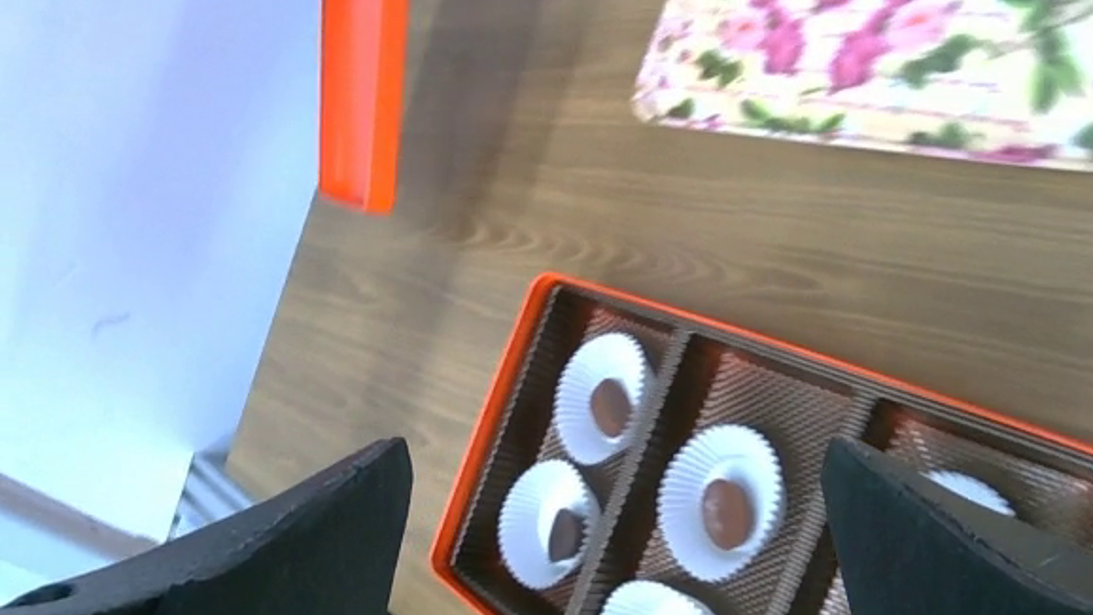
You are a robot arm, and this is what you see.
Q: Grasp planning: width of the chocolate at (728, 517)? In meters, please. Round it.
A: I'd say 0.03 metres.
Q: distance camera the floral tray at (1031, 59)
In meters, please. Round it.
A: Close to 0.35 metres.
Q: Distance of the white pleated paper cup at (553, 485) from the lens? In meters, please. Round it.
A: Its depth is about 0.46 metres.
